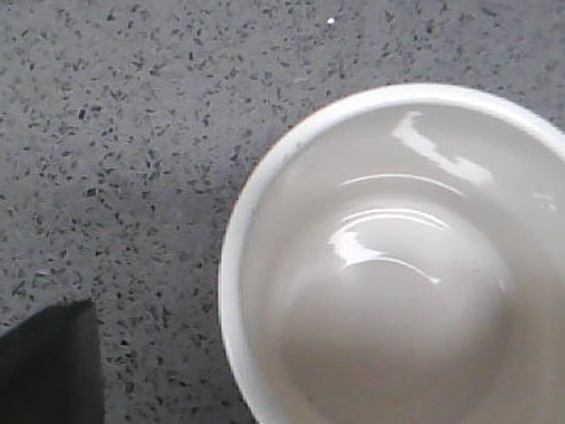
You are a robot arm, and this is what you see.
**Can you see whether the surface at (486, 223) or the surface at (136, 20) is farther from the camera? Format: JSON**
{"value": "surface at (136, 20)"}

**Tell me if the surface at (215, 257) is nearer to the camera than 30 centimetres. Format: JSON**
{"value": true}

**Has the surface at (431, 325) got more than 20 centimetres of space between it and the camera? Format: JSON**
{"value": true}

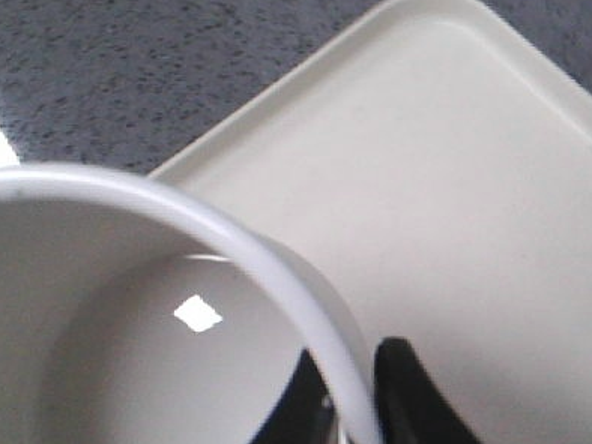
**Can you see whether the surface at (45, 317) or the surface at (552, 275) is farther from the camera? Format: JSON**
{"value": "surface at (552, 275)"}

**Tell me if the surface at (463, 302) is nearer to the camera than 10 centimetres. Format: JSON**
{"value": false}

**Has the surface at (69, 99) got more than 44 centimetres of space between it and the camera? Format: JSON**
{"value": false}

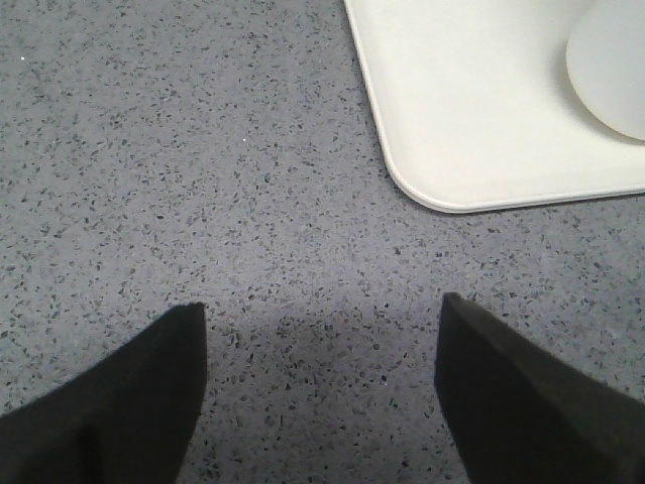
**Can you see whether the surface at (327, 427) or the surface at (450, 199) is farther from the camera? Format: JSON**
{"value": "surface at (450, 199)"}

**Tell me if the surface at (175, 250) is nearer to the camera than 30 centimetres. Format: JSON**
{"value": true}

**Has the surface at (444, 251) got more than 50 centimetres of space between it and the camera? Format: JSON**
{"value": false}

